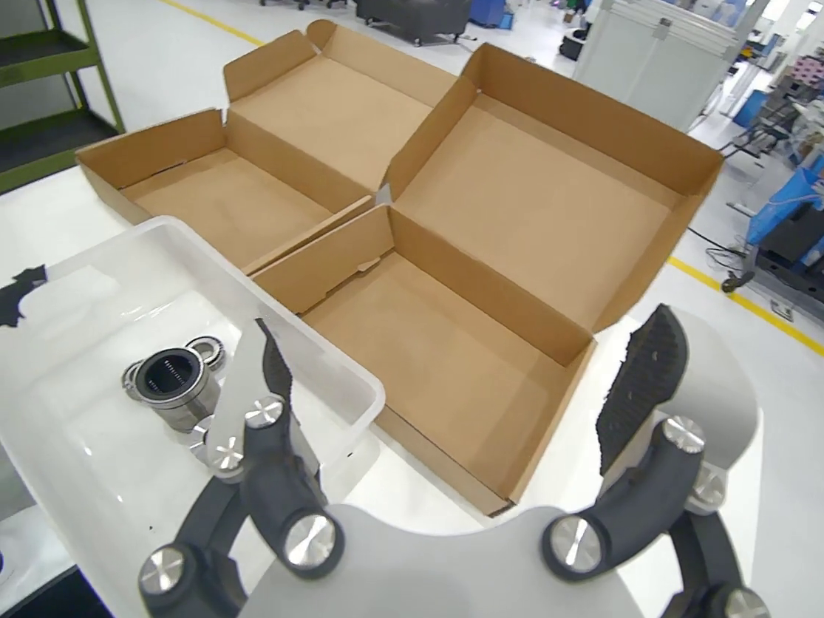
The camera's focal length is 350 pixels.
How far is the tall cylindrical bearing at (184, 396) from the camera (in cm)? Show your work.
Real size ≈ 6.7 cm
Edges: (153, 355), (202, 419)
Size in the image = sqrt((202 - 153)^2 + (419 - 355)^2) = 81 px
Depth = focal length * real size / size in the image = 350 * 6.7 / 81 = 29.0 cm
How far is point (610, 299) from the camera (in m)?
0.398
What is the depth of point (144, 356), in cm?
34.3
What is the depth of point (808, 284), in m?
1.633
